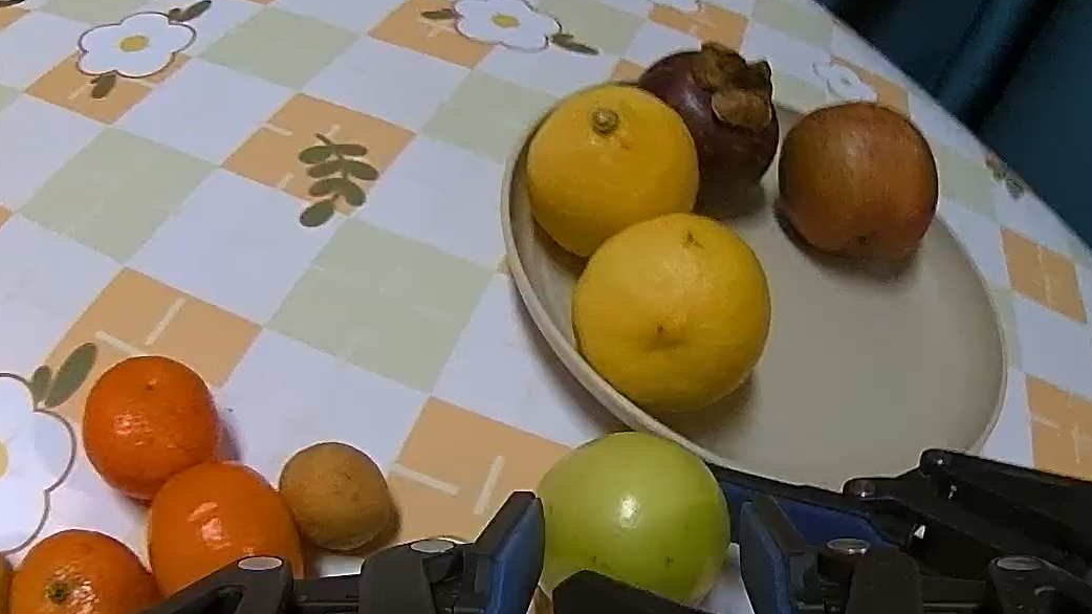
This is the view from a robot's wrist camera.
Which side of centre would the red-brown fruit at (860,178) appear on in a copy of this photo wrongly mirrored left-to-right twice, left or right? Right
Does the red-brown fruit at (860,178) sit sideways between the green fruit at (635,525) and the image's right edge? Yes
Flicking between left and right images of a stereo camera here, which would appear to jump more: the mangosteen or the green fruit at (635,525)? The green fruit
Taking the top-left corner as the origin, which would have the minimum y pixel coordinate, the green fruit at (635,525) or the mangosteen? The mangosteen
